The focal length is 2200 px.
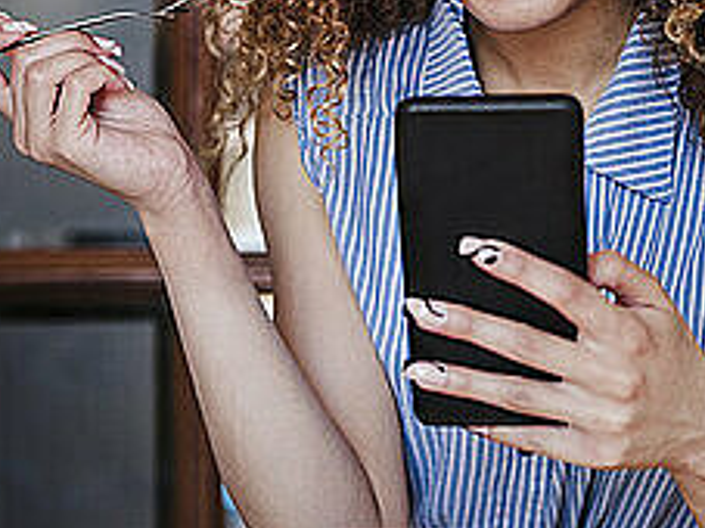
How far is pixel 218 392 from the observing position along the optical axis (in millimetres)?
1519

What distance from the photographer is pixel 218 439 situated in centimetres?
154

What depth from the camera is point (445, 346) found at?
1.12 metres

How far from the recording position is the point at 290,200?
1.66 metres

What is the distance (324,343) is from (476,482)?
0.15 metres

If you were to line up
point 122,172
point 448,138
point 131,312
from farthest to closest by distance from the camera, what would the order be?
point 131,312, point 122,172, point 448,138

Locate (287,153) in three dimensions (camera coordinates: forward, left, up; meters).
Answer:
(1.66, 0.05, 0.08)

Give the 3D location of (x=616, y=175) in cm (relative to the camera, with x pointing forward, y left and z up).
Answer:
(153, -18, 6)

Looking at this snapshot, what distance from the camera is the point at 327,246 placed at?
64.6 inches

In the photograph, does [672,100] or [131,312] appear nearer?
[672,100]

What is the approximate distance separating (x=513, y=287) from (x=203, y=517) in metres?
1.27

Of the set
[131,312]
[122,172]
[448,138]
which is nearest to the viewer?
[448,138]

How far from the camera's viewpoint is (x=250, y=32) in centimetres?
165

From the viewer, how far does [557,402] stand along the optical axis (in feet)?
3.58

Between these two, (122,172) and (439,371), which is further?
(122,172)

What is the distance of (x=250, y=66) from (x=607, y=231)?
30 centimetres

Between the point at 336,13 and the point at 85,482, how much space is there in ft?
2.89

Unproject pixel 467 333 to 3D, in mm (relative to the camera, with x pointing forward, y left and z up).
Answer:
(1084, -57, -34)

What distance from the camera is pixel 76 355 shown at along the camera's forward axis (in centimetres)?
234

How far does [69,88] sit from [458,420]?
1.55ft

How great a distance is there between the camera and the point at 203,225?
4.93ft

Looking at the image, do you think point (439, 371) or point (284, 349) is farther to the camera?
point (284, 349)

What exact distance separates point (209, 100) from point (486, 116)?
3.95 ft
